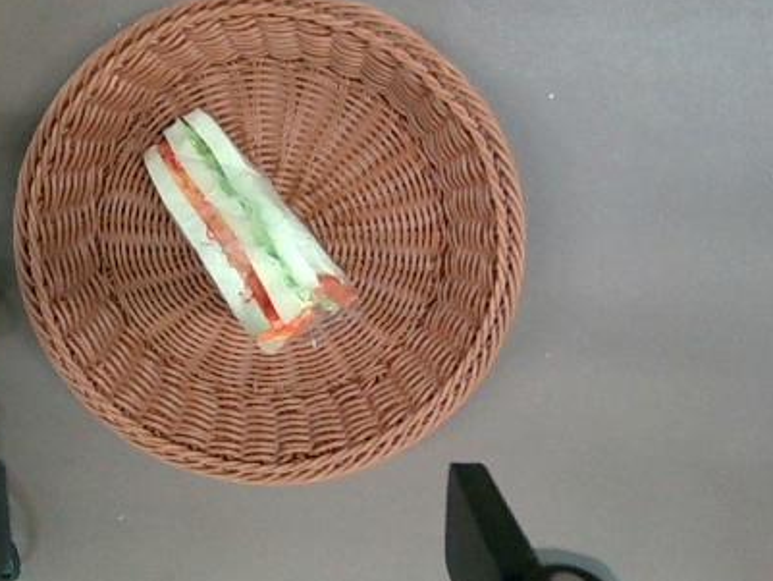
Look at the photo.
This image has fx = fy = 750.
In which direction and by how much should the end effector translate sideways to align with the reddish-brown wicker basket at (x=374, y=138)? I need it in inches.
2.6 in to the right
How far left or right of the fingertips is the sandwich? I need it in inches.
0.4 in to the right
How much more must the gripper move forward for its fingers to be level with the reddish-brown wicker basket? I need it in inches.
roughly 11.9 in
Give the up/down error between the gripper's forward axis and the reddish-brown wicker basket, measured in the wrist camera view. I need it in inches.
2.4 in up
How far away from the viewer does the sandwich sit? I need it in inches.
roughly 14.4 in
